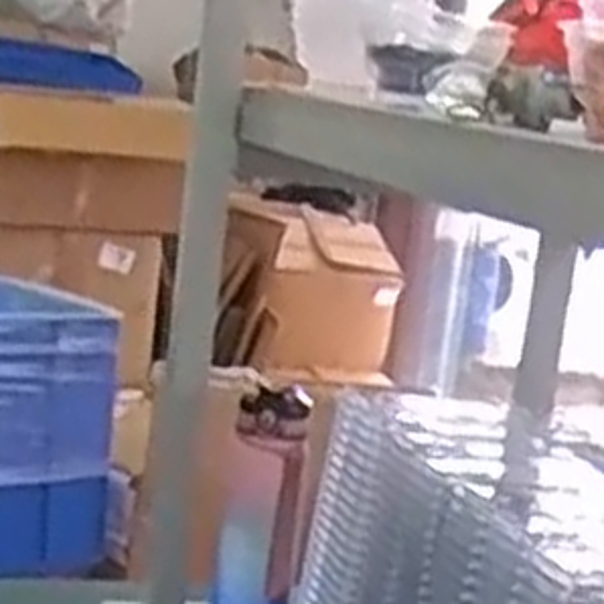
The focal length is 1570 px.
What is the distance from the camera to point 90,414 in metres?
2.433

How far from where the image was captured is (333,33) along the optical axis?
4.154ft

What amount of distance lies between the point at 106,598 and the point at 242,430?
0.751ft

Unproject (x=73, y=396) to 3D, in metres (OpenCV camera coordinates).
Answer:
(-0.339, 0.142, 2.388)

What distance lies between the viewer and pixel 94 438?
241.8 centimetres

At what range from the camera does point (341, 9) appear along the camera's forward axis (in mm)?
1251

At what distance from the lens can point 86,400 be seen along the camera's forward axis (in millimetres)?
2410

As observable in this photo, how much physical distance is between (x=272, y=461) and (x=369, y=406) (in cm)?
9.5

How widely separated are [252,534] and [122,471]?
1156 mm

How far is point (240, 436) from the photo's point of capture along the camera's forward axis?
131.1cm

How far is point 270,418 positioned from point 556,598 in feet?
1.373

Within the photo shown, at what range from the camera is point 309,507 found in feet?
4.258

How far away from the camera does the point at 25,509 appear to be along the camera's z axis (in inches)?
94.49

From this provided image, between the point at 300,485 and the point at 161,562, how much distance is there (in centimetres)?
19.8

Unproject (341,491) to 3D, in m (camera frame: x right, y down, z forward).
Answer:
(0.032, 0.156, 1.292)

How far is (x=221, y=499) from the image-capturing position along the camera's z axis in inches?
53.91

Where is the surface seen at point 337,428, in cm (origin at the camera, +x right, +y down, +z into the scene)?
(2.9, 10.5, 130.2)
